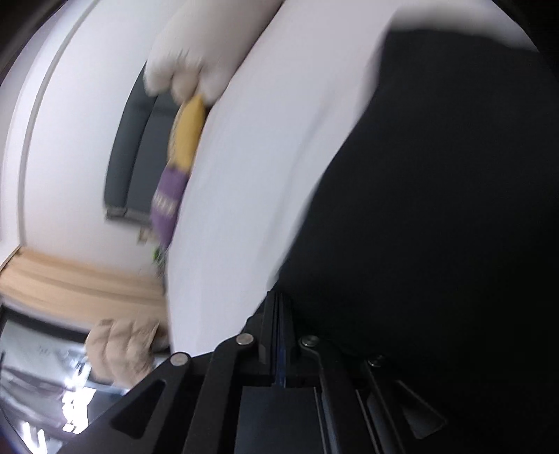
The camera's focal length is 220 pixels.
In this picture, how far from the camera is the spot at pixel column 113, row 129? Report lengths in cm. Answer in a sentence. Looking through the camera, the spot at pixel column 113, row 129 is about 124.5 cm away.
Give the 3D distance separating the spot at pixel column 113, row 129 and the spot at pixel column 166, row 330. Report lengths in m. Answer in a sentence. The straight-line distance between the spot at pixel column 113, row 129 and the spot at pixel column 166, row 330 is 1.691 m.
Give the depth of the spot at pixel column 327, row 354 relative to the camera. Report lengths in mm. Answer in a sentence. The z-distance from the camera to the spot at pixel column 327, row 354 is 74 mm.
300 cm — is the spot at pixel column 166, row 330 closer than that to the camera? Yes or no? Yes.
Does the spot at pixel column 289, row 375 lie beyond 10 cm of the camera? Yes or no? No.
